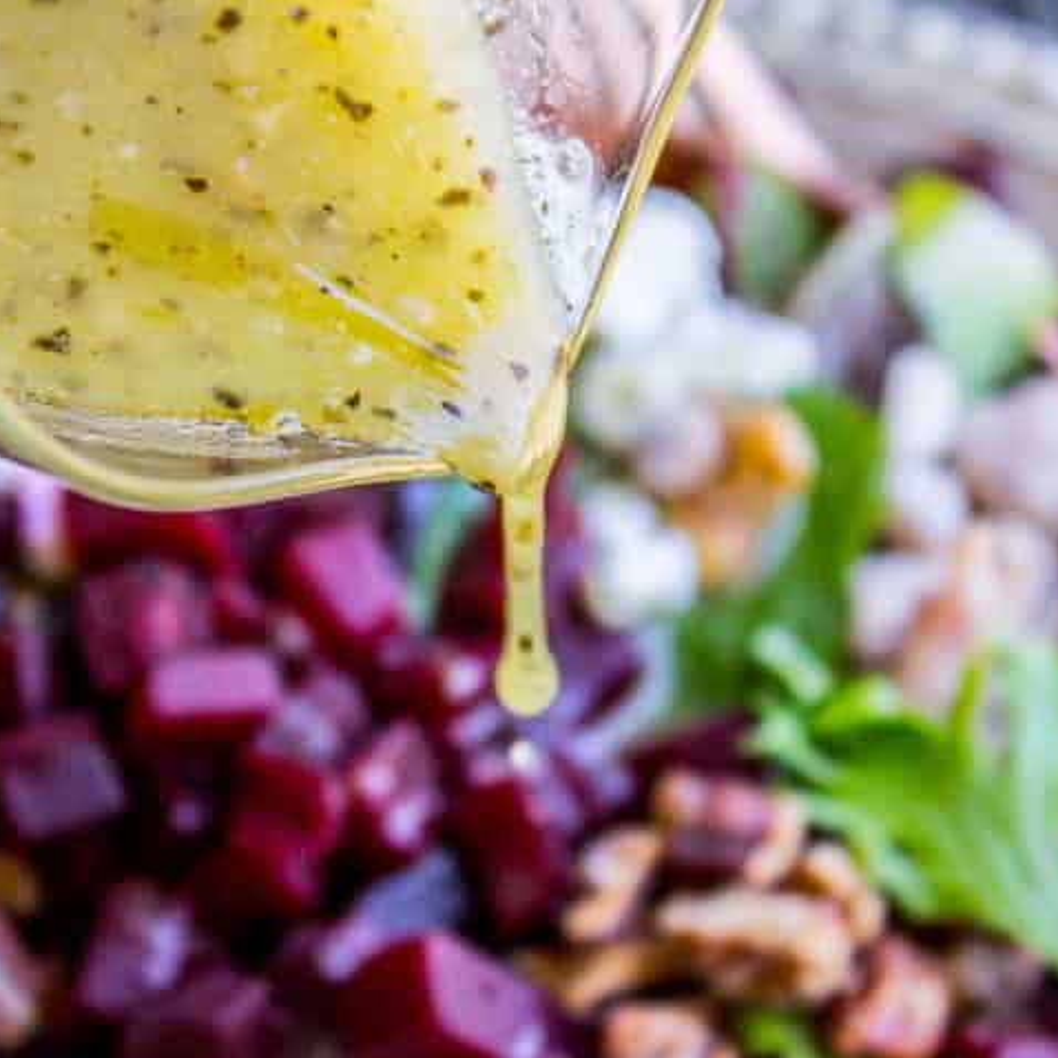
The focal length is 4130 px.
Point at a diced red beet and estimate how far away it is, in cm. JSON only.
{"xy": [461, 1039], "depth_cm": 35.1}
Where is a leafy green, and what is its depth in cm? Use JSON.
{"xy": [970, 802], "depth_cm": 37.9}
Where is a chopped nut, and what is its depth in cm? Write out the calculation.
Position in the image: (764, 944)
Opposite edges: (656, 919), (853, 966)
Size in the image = sqrt((853 - 656)^2 + (966 - 919)^2) = 203 px
True size ≈ 1.8 cm
Depth = focal length * true size / size in the image = 4130 * 1.8 / 203 = 36.6 cm
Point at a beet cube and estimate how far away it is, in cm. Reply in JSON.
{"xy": [198, 1036], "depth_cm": 35.2}
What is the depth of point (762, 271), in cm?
43.5
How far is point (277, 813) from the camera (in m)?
0.365
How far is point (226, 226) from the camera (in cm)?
29.4
